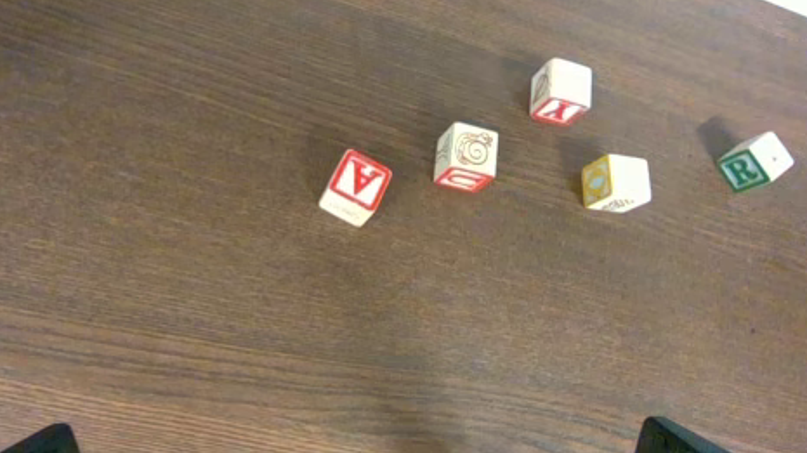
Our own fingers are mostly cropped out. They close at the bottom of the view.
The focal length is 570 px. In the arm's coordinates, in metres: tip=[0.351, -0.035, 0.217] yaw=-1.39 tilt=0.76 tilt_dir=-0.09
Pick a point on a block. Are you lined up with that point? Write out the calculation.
Block: pixel (351, 196)
Spot straight below the gripper: (255, 421)
Offset right in the image ≈ 0.045 m
Offset up in the image ≈ 0.125 m
Image right, in the arm's axes = (cos(yaw), sin(yaw)) = (cos(-1.39), sin(-1.39)) = (0.180, -0.984)
Image up, in the arm's axes = (-sin(yaw), cos(yaw)) = (0.984, 0.180)
Move = offset right · image right + offset up · image up = 0.045 · (0.180, -0.984) + 0.125 · (0.984, 0.180) = (0.131, -0.022) m
Target = tip + move = (0.351, -0.035) + (0.131, -0.022) = (0.482, -0.057) m
Distance to move = √(0.131² + (-0.022)²) = 0.133 m
Lined up (within 0.02 m)? 0.133 ≥ 0.02, so no
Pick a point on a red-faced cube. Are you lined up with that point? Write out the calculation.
Red-faced cube: pixel (467, 144)
Spot straight below the gripper: (255, 421)
Offset right in the image ≈ 0.119 m
Offset up in the image ≈ 0.167 m
Image right, in the arm's axes = (cos(yaw), sin(yaw)) = (cos(-1.39), sin(-1.39)) = (0.180, -0.984)
Image up, in the arm's axes = (-sin(yaw), cos(yaw)) = (0.984, 0.180)
Move = offset right · image right + offset up · image up = 0.119 · (0.180, -0.984) + 0.167 · (0.984, 0.180) = (0.186, -0.087) m
Target = tip + move = (0.351, -0.035) + (0.186, -0.087) = (0.537, -0.122) m
Distance to move = √(0.186² + (-0.087)²) = 0.205 m
Lined up (within 0.02 m)? 0.205 ≥ 0.02, so no
